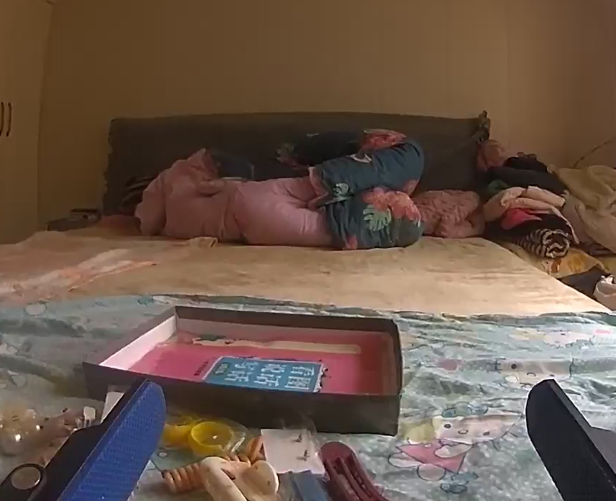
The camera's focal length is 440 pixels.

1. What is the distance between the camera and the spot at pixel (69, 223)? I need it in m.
Roughly 2.43 metres.
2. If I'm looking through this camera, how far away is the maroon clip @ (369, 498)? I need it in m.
The depth is 0.26 metres.
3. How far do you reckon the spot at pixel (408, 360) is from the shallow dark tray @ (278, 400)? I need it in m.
Straight line: 0.22 metres.
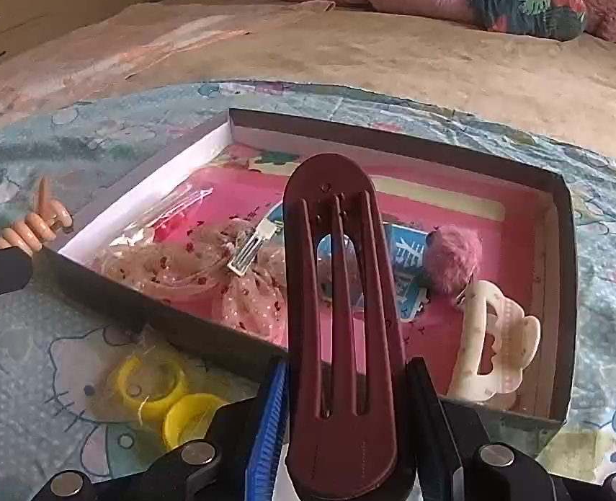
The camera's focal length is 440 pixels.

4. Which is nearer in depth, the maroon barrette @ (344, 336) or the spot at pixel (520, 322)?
The nearer one is the maroon barrette @ (344, 336).
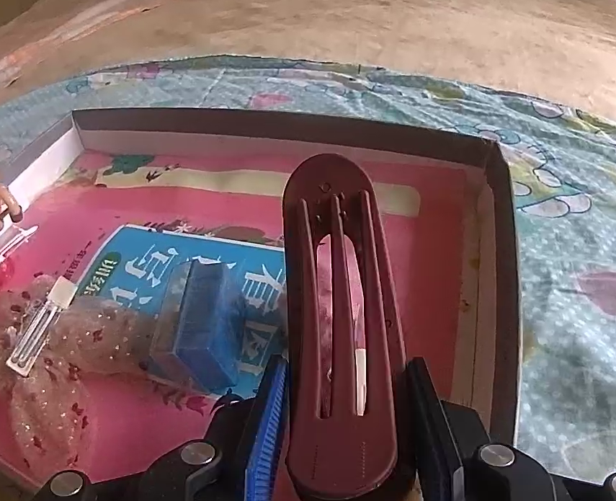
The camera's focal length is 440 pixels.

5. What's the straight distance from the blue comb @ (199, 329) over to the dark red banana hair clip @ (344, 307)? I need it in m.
Around 0.06 metres, point to point.
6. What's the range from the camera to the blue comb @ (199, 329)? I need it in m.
Roughly 0.15 metres.
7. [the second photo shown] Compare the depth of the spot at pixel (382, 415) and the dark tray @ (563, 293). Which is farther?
It's the dark tray @ (563, 293).
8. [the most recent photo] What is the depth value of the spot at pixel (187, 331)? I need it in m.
It's roughly 0.15 metres from the lens.
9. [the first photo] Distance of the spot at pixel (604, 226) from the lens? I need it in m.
Close to 1.56 metres.
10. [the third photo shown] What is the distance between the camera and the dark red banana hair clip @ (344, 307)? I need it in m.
The depth is 0.12 metres.
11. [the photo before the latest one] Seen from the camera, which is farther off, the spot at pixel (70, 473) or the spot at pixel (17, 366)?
Probably the spot at pixel (17, 366).
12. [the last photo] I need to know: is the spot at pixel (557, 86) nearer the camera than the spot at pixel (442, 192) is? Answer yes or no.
no
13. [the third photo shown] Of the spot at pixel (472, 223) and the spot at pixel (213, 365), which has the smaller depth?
That would be the spot at pixel (213, 365).
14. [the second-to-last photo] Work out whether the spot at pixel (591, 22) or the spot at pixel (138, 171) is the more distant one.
The spot at pixel (591, 22), I'd say.
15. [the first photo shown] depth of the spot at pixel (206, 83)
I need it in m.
Roughly 2.52 metres from the viewpoint.
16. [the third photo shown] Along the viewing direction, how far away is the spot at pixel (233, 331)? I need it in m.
The depth is 0.17 metres.
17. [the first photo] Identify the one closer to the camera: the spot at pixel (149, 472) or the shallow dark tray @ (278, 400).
The spot at pixel (149, 472) is the nearer one.
